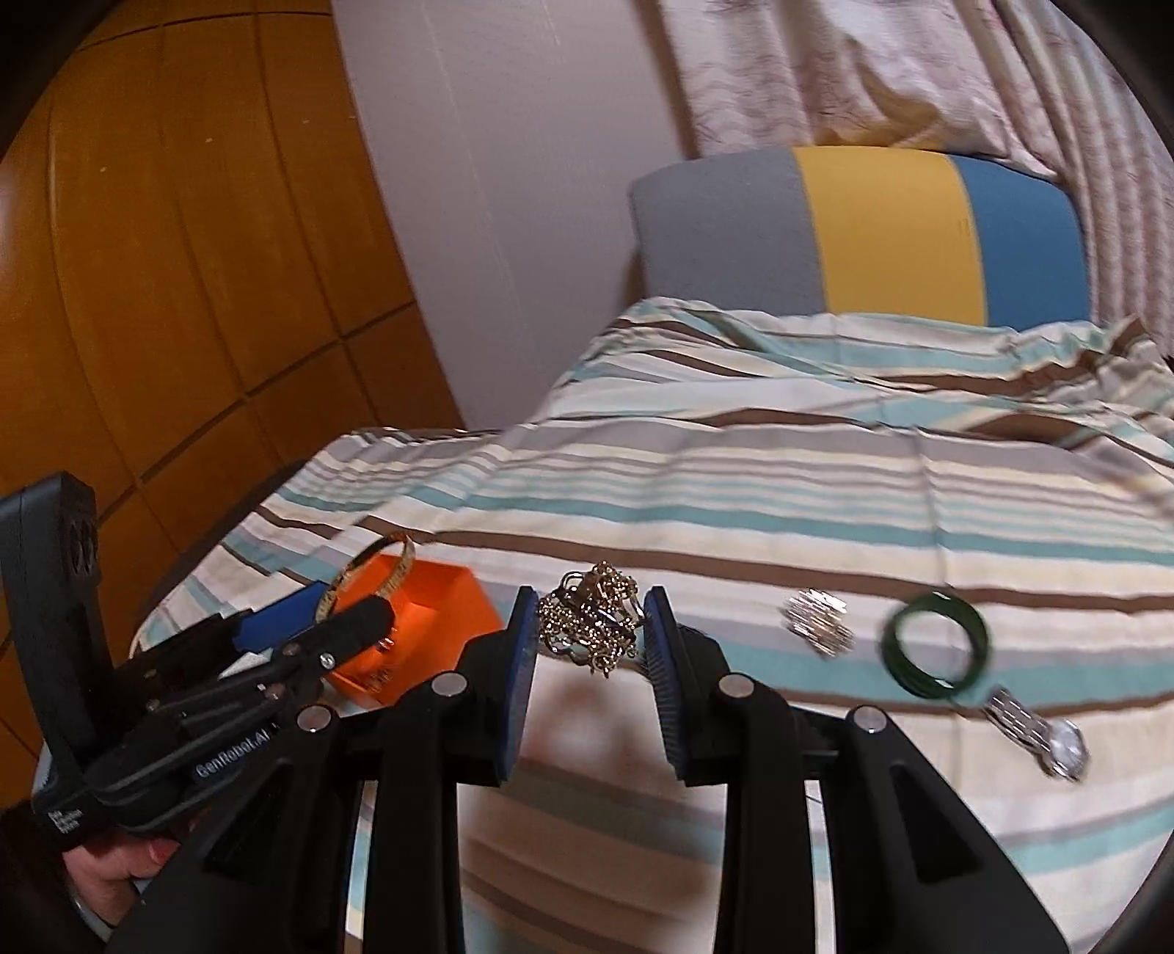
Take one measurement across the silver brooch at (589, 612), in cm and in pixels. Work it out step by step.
Actual span: about 2.7 cm
Endpoints: (550, 593), (635, 634)
Apparent span = sqrt((635 - 550)^2 + (634 - 593)^2) = 94 px
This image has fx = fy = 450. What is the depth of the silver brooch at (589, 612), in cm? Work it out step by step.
Distance from the camera = focal length * actual span / apparent span = 450 * 2.7 / 94 = 12.9 cm
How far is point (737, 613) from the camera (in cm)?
25.6
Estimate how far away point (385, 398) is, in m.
1.396
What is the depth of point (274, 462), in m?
1.025
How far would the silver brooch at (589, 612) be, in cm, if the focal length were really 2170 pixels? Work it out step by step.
Distance from the camera = focal length * actual span / apparent span = 2170 * 2.7 / 94 = 62.3 cm
